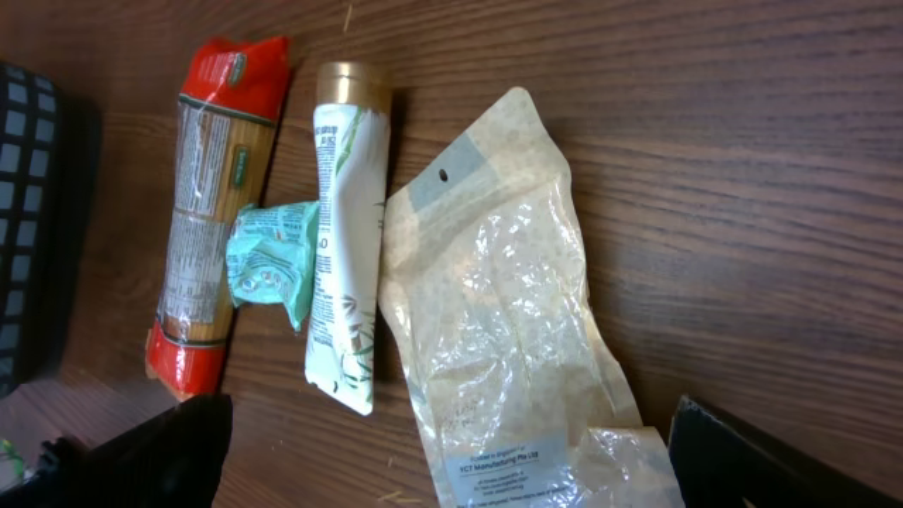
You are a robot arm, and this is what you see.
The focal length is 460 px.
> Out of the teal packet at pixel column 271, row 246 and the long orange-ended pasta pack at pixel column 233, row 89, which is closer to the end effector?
The teal packet
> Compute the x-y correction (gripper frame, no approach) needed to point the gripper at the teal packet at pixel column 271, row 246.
Left: 12.4 cm, then down: 5.8 cm
